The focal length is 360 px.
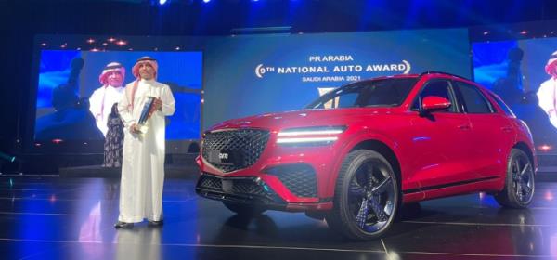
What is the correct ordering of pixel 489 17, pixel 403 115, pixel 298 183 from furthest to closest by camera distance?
pixel 489 17 > pixel 403 115 > pixel 298 183

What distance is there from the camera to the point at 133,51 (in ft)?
34.4

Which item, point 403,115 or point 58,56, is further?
point 58,56

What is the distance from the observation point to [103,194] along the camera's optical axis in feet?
19.1

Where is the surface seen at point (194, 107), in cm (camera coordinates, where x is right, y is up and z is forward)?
(-235, 64, 1022)

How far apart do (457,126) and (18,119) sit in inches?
464

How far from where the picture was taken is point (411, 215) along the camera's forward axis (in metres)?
4.03

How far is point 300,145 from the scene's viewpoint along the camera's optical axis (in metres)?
2.79

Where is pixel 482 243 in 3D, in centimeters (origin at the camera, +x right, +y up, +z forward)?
(156, -87, 279)

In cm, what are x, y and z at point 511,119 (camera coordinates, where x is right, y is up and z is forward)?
(282, 13, 443)

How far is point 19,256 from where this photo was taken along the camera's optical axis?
251 centimetres

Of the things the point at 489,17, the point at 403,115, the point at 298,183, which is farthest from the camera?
the point at 489,17

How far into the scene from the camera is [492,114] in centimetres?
421

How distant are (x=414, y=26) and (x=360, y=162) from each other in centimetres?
856

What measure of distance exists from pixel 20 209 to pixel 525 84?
1083cm

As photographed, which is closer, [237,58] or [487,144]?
[487,144]

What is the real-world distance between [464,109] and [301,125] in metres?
2.10

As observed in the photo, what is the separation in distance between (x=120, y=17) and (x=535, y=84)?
37.8ft

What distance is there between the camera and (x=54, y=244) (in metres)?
2.83

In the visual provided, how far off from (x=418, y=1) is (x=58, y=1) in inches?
403

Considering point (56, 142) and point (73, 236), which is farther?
point (56, 142)

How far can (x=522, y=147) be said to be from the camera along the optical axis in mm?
4539

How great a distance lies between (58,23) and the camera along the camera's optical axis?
1080 cm
